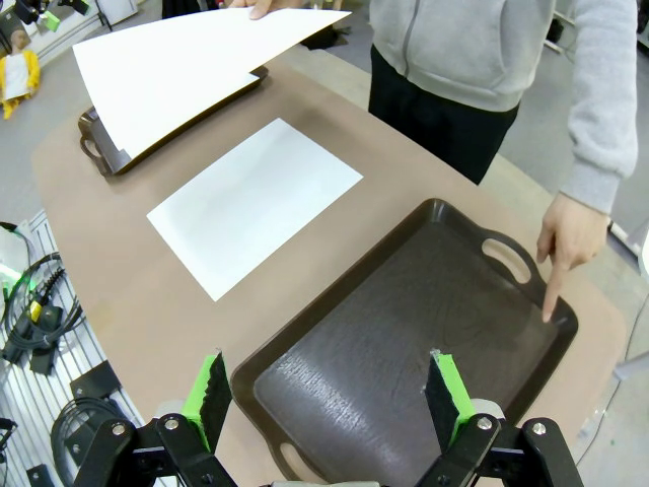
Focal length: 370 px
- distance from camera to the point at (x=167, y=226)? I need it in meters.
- approx. 0.547 meters
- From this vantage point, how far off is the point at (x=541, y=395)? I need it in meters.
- approx. 0.399 meters
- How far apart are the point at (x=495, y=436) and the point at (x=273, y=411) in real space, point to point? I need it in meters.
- approx. 0.372 meters
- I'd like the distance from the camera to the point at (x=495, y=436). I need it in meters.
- approx. 0.082 meters
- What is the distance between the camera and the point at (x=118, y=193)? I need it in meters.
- approx. 0.588 meters
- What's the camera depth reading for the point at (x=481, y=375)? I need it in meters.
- approx. 0.412 meters
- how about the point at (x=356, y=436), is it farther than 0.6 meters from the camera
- no
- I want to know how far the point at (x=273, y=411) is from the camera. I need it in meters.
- approx. 0.410 meters
